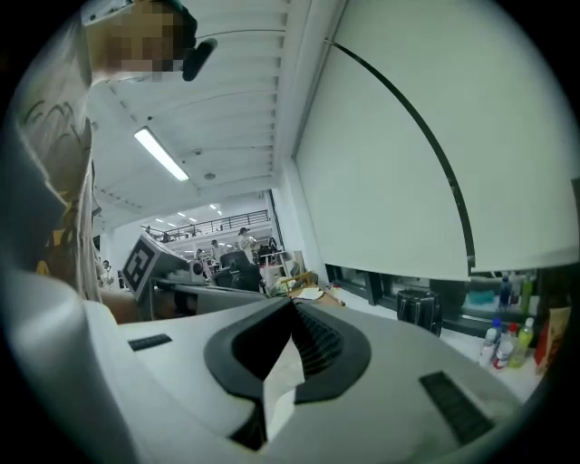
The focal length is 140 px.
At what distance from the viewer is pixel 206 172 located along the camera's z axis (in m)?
2.38

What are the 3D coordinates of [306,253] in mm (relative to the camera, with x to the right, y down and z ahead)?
(225, 347, 1987)

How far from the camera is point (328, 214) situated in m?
1.49

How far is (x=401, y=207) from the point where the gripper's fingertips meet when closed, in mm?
815

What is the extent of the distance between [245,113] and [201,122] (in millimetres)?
593

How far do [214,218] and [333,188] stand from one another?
5.38 meters

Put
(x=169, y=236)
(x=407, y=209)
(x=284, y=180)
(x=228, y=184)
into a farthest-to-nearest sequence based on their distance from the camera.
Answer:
(x=169, y=236), (x=228, y=184), (x=284, y=180), (x=407, y=209)

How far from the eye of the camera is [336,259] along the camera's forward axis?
59.54 inches

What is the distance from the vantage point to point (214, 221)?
5.21m

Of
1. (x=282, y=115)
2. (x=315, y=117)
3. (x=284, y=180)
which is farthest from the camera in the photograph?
(x=284, y=180)

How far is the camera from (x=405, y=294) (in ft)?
1.89

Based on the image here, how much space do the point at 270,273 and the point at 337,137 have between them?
293.0 cm

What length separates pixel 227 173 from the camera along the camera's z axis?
265.4cm

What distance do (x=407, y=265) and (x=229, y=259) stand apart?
1.48m

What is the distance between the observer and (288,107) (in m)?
1.26

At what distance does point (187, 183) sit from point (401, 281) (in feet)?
12.94

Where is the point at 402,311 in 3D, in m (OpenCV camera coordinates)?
(0.605, 0.444, 0.557)

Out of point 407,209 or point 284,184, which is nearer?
point 407,209

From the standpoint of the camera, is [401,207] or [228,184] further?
[228,184]

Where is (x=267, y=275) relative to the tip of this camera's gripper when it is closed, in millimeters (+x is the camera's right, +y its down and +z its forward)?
(-538, 1014, 2937)

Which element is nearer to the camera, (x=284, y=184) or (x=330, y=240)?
(x=330, y=240)

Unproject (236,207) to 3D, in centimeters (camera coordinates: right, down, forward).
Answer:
(-226.3, -89.1, 534.5)

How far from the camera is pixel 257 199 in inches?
217.34

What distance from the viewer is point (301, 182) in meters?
2.13

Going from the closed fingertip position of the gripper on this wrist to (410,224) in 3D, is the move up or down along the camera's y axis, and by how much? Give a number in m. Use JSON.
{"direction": "up", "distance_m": 0.082}

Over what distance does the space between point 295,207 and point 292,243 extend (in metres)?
0.99

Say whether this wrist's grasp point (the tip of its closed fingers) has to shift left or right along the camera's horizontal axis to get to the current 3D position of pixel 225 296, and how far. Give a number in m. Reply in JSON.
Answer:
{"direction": "left", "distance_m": 0.059}
